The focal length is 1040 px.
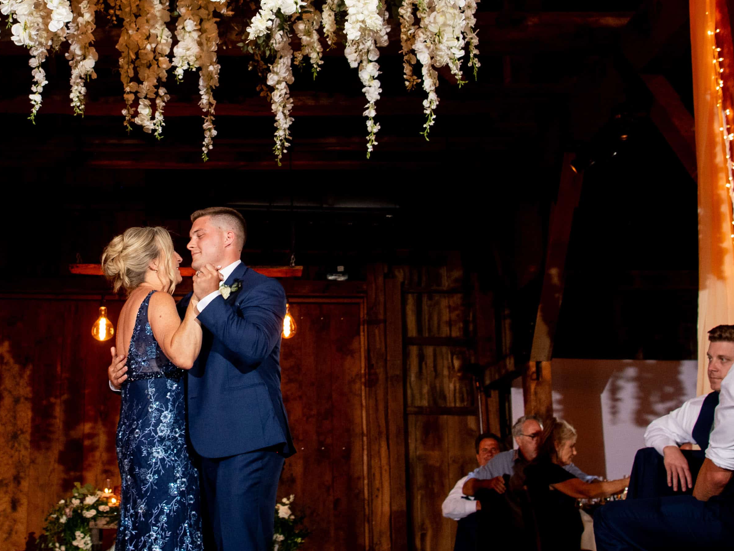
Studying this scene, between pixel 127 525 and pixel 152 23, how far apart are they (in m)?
1.84

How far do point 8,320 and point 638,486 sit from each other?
7.04 metres

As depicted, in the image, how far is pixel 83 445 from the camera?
9436 millimetres

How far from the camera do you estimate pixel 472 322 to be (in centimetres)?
1048

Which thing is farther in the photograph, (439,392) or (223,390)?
(439,392)

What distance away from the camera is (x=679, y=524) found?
3.44 metres

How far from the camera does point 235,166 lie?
348 inches

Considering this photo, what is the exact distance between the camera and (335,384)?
10.0 meters

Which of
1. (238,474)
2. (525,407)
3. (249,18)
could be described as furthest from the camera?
(525,407)

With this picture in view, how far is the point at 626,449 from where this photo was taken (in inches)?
401

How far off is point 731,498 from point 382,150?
6.10 m

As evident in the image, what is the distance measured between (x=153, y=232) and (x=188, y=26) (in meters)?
1.06

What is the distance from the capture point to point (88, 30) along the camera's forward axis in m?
3.89

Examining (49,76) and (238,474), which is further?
(49,76)

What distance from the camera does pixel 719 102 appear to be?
5.34m

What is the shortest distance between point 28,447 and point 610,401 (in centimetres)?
548

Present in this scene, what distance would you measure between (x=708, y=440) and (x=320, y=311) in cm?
686

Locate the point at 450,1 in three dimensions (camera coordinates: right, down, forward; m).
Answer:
(0.27, -0.95, 3.72)

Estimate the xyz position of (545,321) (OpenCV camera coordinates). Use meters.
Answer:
(1.45, 0.39, 9.10)

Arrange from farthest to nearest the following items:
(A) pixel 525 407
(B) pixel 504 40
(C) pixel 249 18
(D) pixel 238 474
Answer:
(A) pixel 525 407
(B) pixel 504 40
(C) pixel 249 18
(D) pixel 238 474

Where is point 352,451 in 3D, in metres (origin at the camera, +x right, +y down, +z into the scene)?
(-0.15, 1.65, 9.91)

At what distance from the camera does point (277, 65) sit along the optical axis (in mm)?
4158

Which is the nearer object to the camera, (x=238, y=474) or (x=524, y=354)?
(x=238, y=474)
